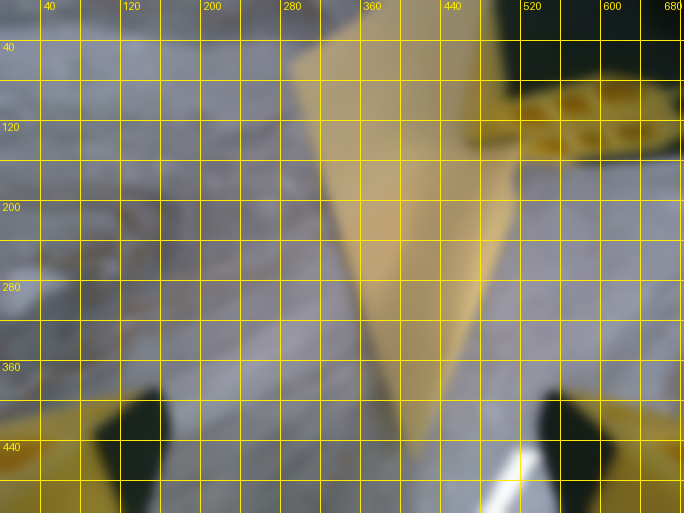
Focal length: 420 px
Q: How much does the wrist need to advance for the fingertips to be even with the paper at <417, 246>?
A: 7.5 cm ahead.
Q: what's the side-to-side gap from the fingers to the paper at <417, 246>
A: Probably 2.4 cm right.
